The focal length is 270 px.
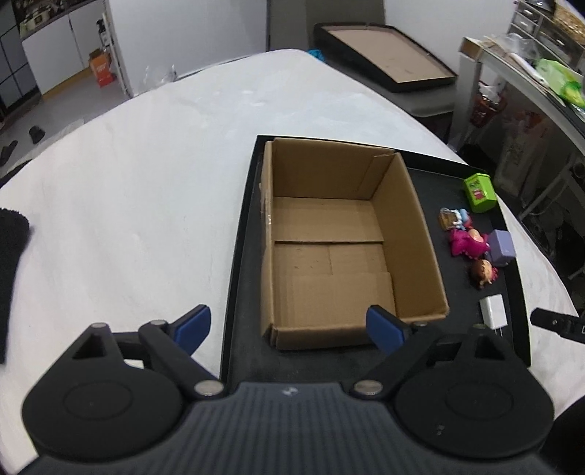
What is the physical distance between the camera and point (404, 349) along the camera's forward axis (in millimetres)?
76

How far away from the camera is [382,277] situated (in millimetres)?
289

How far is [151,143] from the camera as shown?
0.42 metres

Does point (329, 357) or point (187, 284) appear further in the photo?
point (187, 284)

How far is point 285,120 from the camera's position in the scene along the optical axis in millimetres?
450

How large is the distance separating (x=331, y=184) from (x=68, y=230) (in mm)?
397

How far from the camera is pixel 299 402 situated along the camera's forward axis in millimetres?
54

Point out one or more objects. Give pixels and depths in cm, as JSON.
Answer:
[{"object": "open brown cardboard box", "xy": [329, 241], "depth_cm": 31.1}, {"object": "white cloth-covered table", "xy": [146, 190], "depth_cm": 36.1}]

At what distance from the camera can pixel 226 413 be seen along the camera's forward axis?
1.95 inches

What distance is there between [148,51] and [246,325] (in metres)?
1.47

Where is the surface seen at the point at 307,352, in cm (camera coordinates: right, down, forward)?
(2.0, 11.2, 26.1)

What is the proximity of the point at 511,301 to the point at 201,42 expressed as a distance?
167.1 cm

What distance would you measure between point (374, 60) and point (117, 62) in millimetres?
1457

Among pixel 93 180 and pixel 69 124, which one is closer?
pixel 93 180

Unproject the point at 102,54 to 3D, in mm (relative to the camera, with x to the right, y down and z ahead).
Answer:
(-1289, -1306, 1197)

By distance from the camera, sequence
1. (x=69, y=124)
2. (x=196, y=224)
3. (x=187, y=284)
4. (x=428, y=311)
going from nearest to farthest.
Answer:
(x=428, y=311) → (x=187, y=284) → (x=196, y=224) → (x=69, y=124)

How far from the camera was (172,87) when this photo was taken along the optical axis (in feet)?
1.70

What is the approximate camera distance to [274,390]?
0.06m
